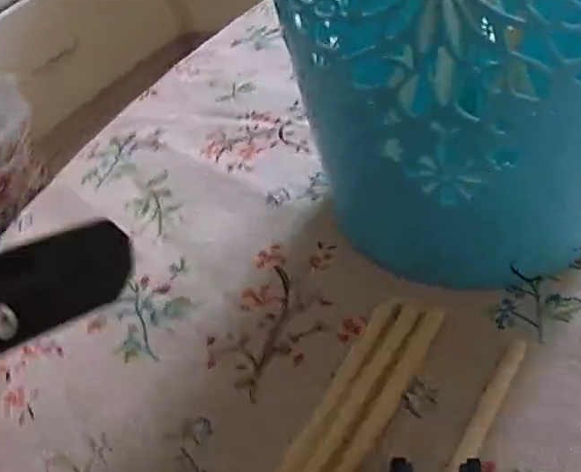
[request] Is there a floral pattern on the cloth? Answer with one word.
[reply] Yes
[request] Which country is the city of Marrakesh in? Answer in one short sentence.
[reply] Marrakesh is in Morocco.
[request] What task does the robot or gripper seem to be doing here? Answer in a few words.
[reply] Picking up pale sticks
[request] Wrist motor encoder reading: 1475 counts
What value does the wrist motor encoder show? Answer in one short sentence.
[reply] The wrist motor encoder shows 1475 counts.
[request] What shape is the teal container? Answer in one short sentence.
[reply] It is round and tapers towards its base.
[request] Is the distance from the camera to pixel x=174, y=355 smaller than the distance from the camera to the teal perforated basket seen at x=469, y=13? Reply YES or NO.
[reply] NO
